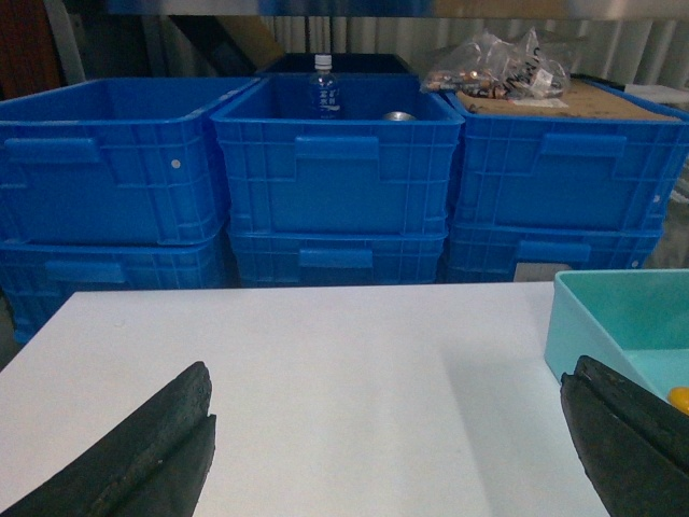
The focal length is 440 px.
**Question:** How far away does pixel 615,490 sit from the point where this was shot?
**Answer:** 87 millimeters.

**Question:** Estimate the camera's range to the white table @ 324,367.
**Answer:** 462 millimeters.

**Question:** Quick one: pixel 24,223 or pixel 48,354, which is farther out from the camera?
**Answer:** Pixel 24,223.

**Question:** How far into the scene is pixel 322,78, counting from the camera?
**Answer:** 815 millimeters.

